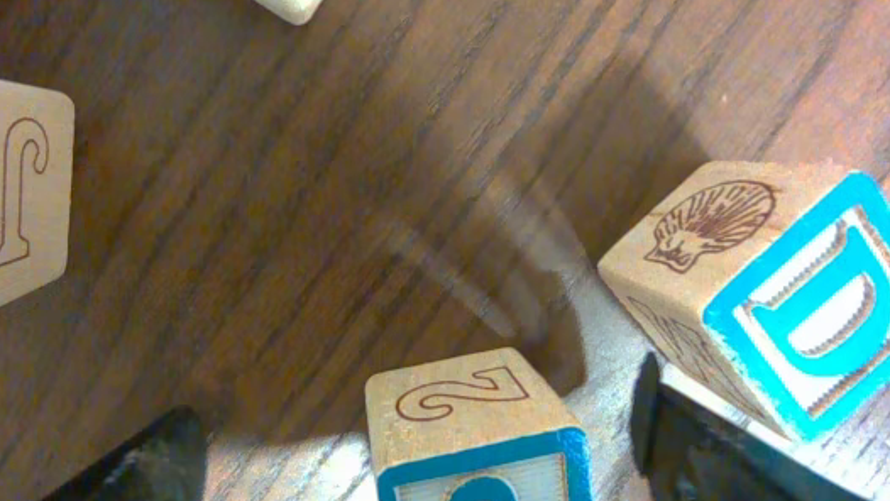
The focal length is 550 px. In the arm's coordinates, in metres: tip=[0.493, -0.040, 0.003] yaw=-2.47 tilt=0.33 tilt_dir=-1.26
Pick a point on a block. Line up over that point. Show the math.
Block: pixel (477, 437)
Where the gripper would land: (406, 447)
Offset right in the image ≈ 0.008 m
Offset up in the image ≈ 0.010 m
Image right, in the arm's axes = (cos(yaw), sin(yaw)) = (cos(-2.47), sin(-2.47)) = (-0.783, -0.622)
Image up, in the arm's axes = (-sin(yaw), cos(yaw)) = (0.622, -0.783)
Move = offset right × image right + offset up × image up = 0.008 × (-0.783, -0.622) + 0.010 × (0.622, -0.783) = (0.000, -0.013) m
Target = tip + move = (0.493, -0.040) + (0.000, -0.013) = (0.493, -0.053) m
Distance to move = √(0.000² + (-0.013)²) = 0.013 m
Lined up before the move (within 0.02 m)? 0.013 < 0.02, so yes
